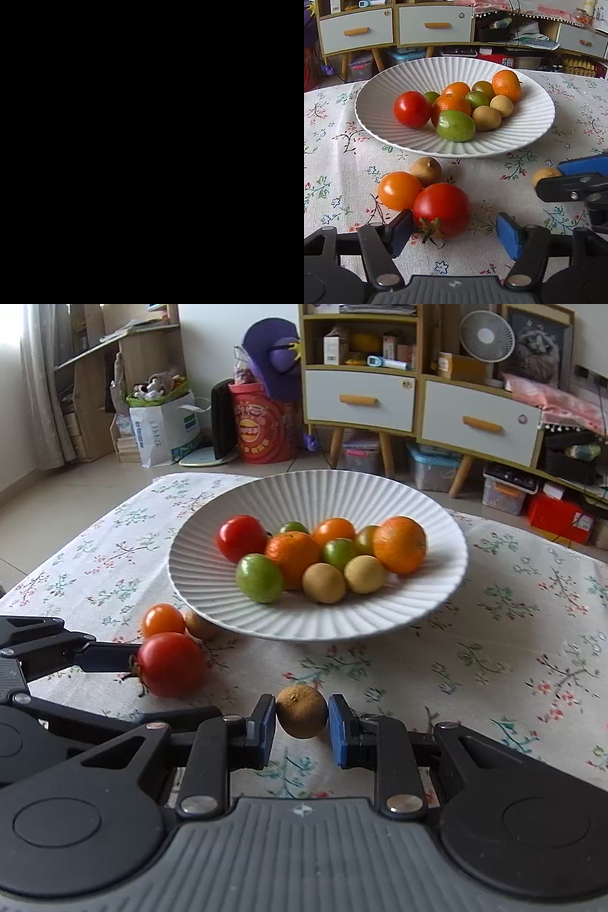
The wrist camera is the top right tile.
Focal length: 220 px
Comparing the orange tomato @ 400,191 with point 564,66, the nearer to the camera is the orange tomato @ 400,191.
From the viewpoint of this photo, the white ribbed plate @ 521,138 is 18 cm away.
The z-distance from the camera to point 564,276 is 5 cm.
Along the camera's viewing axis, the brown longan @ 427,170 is 17 cm out.
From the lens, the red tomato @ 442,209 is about 13 cm away.
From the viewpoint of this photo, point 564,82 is 39 cm away.
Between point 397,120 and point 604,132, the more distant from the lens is point 604,132.
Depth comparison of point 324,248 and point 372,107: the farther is point 372,107.
